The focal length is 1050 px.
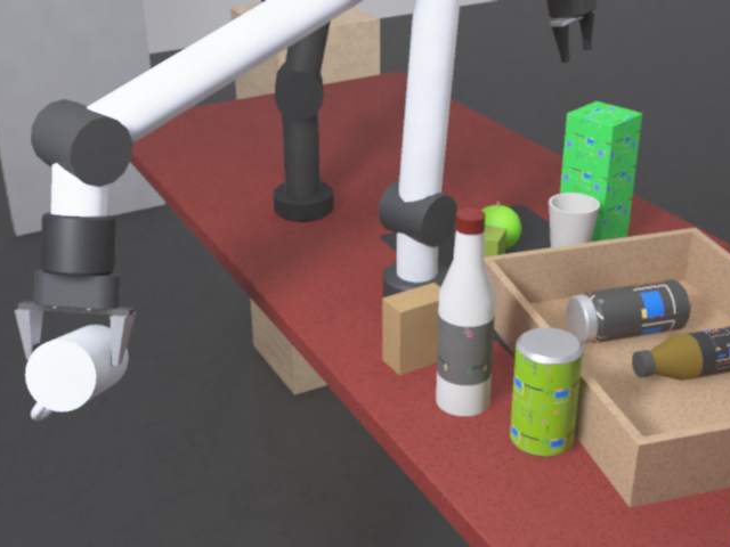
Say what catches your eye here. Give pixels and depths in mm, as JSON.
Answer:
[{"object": "cup", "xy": [572, 219], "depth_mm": 1407}, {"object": "mug", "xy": [72, 370], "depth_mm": 972}, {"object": "jar", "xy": [629, 311], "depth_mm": 1252}, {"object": "can", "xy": [545, 391], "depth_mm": 1049}]

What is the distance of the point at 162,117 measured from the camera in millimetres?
1028

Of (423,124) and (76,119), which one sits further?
(423,124)

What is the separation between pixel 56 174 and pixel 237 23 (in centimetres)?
24.2

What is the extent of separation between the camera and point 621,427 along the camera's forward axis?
1.02 metres

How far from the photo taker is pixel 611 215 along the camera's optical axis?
4.829ft

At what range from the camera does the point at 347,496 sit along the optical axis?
239.4 centimetres

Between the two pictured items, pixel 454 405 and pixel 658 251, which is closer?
pixel 454 405

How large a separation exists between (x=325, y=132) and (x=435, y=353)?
80.1 cm

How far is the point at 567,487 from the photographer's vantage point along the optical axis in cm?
105.0

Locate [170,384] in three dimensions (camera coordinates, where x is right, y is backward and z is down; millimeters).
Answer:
(-523, -2798, 299)

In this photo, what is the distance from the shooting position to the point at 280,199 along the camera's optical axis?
5.238 feet

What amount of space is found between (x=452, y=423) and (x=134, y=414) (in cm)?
169.5

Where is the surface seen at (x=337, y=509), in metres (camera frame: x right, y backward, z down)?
(-0.063, -2.353, 0.533)

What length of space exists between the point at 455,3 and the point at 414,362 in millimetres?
420

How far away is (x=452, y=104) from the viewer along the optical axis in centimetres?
207.4

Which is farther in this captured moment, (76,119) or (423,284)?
(423,284)

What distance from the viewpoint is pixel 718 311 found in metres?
1.35
